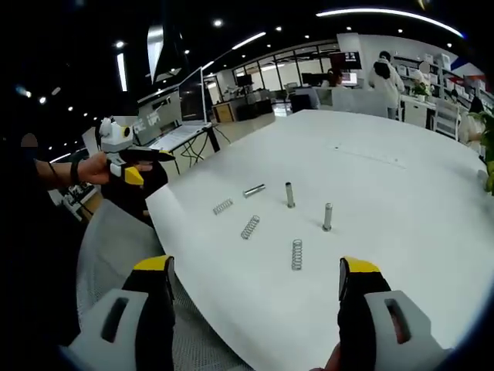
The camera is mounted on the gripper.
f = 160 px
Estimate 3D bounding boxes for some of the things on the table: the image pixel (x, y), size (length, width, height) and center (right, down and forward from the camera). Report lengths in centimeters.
1. metal cylindrical pin: [326, 226]; [1.5, 0.6, 5.6]; [13.8, 5.7, 25.1] cm

